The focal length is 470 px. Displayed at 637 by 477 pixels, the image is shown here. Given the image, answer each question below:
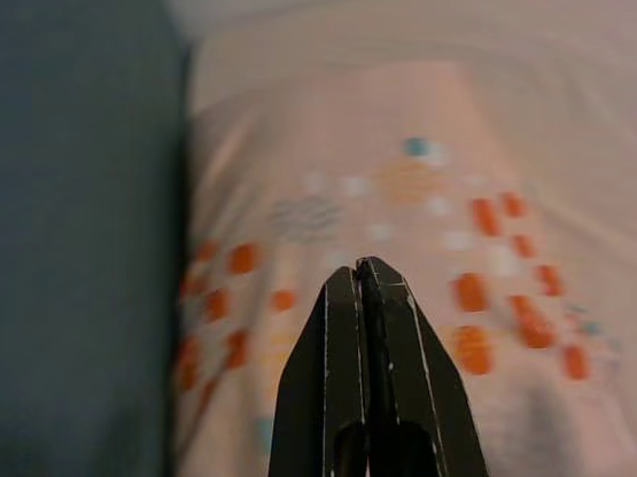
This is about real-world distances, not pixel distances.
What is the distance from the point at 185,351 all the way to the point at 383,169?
22.1 cm

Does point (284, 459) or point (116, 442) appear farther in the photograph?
point (116, 442)

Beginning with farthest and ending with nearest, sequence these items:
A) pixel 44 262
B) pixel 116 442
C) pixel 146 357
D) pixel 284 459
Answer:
pixel 146 357, pixel 116 442, pixel 44 262, pixel 284 459

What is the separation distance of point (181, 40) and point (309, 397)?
85.4 centimetres

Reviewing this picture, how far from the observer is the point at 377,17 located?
0.79 m

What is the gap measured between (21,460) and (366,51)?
2.317 ft

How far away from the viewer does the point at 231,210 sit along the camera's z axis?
1.361 feet

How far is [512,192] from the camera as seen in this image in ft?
1.29

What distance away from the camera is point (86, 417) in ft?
0.88

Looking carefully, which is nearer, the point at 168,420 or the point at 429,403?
the point at 429,403

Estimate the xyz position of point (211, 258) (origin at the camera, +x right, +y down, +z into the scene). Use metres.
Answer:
(-0.090, 0.017, 0.405)

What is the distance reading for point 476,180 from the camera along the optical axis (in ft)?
1.28

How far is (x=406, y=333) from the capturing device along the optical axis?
7.8cm

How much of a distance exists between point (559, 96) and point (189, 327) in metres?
0.54

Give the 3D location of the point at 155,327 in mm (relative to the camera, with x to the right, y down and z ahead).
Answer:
(-136, 74, 398)

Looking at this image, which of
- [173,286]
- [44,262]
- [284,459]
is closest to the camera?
[284,459]

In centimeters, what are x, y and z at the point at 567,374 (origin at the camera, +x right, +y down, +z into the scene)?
(17.4, 9.5, 32.5)

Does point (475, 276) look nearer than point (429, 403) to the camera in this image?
No

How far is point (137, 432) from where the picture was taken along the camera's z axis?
32.7cm

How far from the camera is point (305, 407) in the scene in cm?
7.1

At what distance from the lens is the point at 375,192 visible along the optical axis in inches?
15.23

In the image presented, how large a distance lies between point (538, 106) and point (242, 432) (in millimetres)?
537

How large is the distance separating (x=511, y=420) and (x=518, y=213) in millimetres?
164
